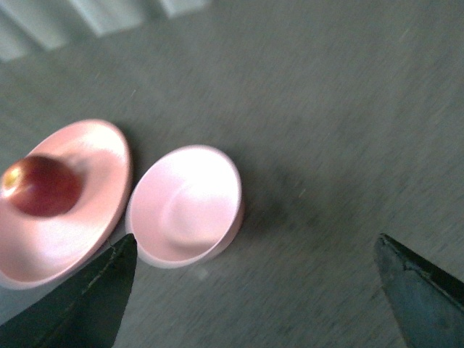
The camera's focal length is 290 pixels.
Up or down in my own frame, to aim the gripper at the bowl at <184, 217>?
Move down.

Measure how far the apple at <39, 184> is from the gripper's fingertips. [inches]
About 14 inches.

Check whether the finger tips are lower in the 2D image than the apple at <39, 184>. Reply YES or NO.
YES.

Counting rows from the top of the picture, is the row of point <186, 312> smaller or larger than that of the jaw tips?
The row number is larger for point <186, 312>.

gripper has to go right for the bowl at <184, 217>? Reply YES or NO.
NO

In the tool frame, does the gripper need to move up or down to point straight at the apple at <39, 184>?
You'd move down.

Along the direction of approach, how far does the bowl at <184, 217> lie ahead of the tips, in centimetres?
The bowl at <184, 217> is 18 centimetres ahead.

